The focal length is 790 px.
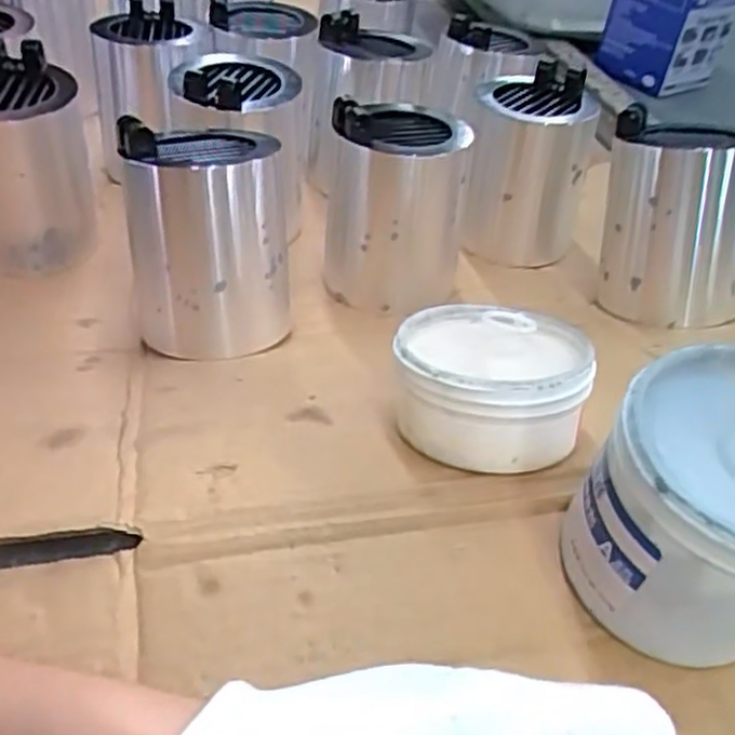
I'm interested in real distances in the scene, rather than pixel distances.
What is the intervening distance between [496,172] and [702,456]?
1.108 feet

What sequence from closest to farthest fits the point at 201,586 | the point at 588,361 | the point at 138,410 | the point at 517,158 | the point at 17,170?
the point at 201,586
the point at 588,361
the point at 138,410
the point at 17,170
the point at 517,158

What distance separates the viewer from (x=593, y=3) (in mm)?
904

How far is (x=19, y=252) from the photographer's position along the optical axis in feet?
1.682

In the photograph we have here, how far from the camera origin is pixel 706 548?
228 millimetres

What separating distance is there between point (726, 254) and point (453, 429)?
0.268 m

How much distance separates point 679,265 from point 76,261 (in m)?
0.386

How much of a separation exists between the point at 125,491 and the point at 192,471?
2.7 cm

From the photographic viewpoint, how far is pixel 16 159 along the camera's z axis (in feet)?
1.544

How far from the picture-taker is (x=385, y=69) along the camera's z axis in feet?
1.872

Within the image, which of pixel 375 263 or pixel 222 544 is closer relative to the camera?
pixel 222 544

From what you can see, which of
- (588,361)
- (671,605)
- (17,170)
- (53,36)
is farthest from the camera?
(53,36)

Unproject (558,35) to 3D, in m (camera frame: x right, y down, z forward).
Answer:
(0.222, -0.387, 0.917)

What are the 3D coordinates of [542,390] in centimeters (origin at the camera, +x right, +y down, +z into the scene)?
(6.8, 0.9, 30.5)

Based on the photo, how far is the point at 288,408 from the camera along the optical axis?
0.369 m

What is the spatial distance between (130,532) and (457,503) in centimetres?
12.5

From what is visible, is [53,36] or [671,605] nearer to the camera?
[671,605]

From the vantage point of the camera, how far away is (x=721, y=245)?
48.1 centimetres

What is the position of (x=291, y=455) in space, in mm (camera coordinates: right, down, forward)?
(-32, 37, 332)

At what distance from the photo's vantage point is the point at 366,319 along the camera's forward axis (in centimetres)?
50.8

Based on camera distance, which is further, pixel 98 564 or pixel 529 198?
pixel 529 198

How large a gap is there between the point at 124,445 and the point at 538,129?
0.352 meters

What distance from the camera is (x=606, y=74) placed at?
893mm
